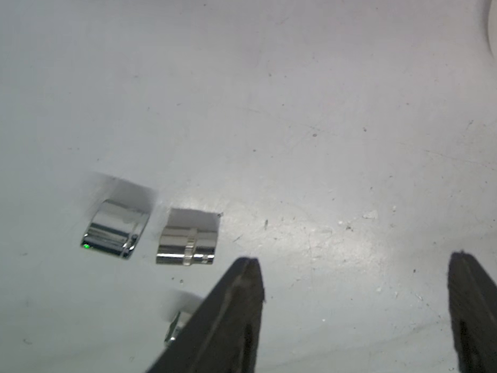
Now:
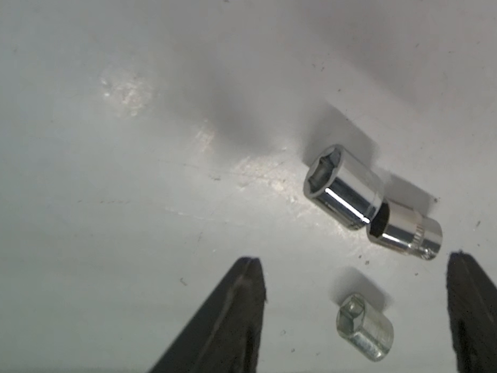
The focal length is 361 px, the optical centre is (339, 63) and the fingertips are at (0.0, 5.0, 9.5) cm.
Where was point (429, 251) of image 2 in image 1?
[205, 255]
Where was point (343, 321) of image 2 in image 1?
[168, 334]
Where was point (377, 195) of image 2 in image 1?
[138, 226]
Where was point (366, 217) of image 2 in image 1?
[129, 245]
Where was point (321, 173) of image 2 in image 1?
[90, 224]
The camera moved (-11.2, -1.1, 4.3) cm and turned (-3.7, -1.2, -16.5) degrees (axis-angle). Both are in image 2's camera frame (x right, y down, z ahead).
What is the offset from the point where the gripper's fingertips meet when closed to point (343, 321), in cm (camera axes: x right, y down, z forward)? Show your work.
In image 1: (168, 334)
Lens distortion: small
Corrected for the turn = (168, 334) rotated by (3.7, 1.2, 16.5) degrees = (121, 242)
Disparity in x = 121 - 343 = -222 px
Pixels from centre = 121 - 339 = -218 px
Depth = (focal length * move right - pixels from centre * move ahead) / disparity = (361 * (-11.2) - (-218) * 4.3) / (-222) = (-4043.2 - (-937.4)) / (-222) = -3105.8 / (-222) = 14.0 cm
Right of the camera ≈ 0.1 cm
Down from the camera ≈ 9.4 cm
From the fingertips = (right, down, depth) - fingertips = (0.1, 9.4, 14.0) - (0.0, 5.0, 9.5) = (0.1, 4.4, 4.5) cm
Between the fingers? no
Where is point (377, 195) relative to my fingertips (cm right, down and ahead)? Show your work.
In image 1: (138, 226)
Lens distortion: small
Corrected for the turn = (138, 226) rotated by (3.7, 1.2, 16.5) degrees = (118, 137)
Disparity in x = 118 - 377 = -259 px
Pixels from centre = 118 - 339 = -221 px
Depth = (focal length * move right - pixels from centre * move ahead) / disparity = (361 * (-11.2) - (-221) * 4.3) / (-259) = (-4043.2 - (-950.3)) / (-259) = -3092.9 / (-259) = 11.9 cm
Right of the camera ≈ 1.3 cm
Down from the camera ≈ 4.1 cm
From the fingertips = (right, down, depth) - fingertips = (1.3, 4.1, 11.9) - (0.0, 5.0, 9.5) = (1.3, -0.9, 2.4) cm
Between the fingers? no
